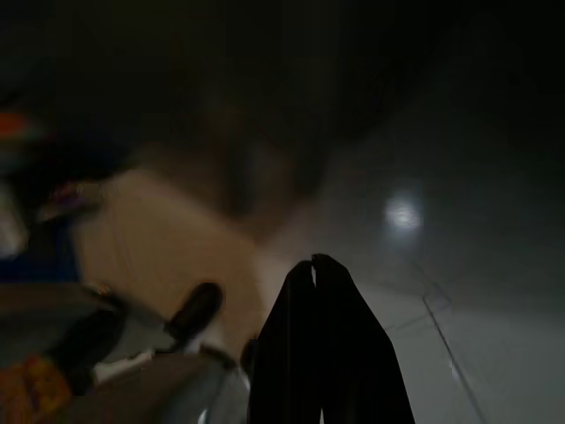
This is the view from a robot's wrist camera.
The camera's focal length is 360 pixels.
<question>Camera distance of point (87, 190)? Give it in inches.</question>
<answer>around 35.1 in</answer>
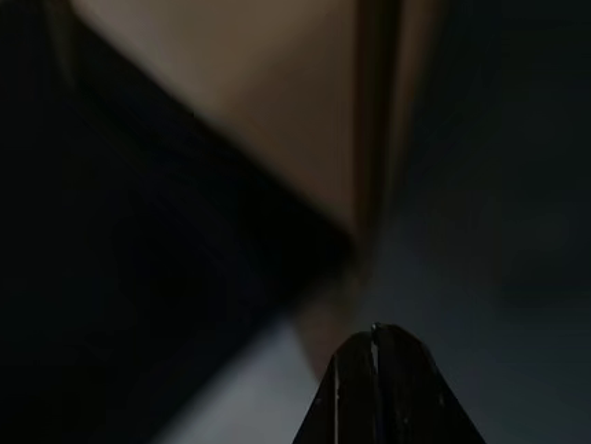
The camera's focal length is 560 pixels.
<question>Camera distance of point (305, 173)? Give it in inches.</question>
<answer>around 31.4 in</answer>
